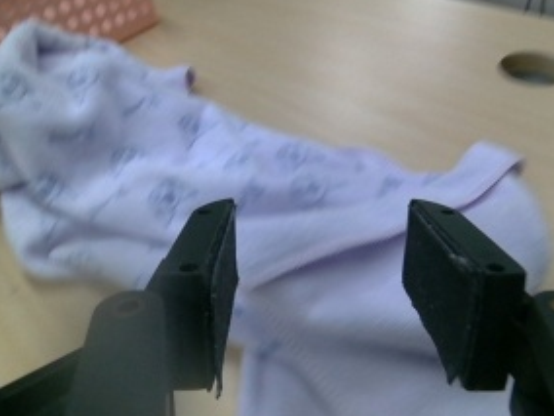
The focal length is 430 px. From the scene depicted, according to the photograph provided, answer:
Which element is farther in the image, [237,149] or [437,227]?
[237,149]

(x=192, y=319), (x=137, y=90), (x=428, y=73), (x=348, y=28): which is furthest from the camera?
(x=348, y=28)

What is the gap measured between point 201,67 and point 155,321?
1.169 ft

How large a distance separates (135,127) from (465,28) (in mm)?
299

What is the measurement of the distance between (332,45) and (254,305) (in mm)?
274

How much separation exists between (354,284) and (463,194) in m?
0.08

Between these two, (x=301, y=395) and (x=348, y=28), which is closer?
(x=301, y=395)

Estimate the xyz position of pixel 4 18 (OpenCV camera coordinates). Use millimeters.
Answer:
(-227, -158, 354)

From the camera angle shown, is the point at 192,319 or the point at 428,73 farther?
the point at 428,73

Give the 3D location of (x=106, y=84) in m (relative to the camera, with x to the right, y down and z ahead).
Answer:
(-0.110, -0.079, 0.273)

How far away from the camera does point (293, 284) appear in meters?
0.20

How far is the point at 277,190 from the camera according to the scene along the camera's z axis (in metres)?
0.23

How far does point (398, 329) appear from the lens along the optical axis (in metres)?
0.18

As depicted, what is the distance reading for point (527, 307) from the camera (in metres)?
0.07

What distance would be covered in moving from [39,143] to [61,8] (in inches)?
7.64

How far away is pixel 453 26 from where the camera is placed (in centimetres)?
37.8

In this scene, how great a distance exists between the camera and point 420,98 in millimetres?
315

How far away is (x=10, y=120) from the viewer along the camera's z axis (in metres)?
0.26

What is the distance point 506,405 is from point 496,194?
0.10 m

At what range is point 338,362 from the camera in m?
0.18

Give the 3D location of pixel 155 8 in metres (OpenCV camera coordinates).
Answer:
(-0.129, -0.210, 0.447)

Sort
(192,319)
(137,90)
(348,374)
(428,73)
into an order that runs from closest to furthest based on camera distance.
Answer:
(192,319), (348,374), (137,90), (428,73)

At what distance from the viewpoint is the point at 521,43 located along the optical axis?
34.7 cm
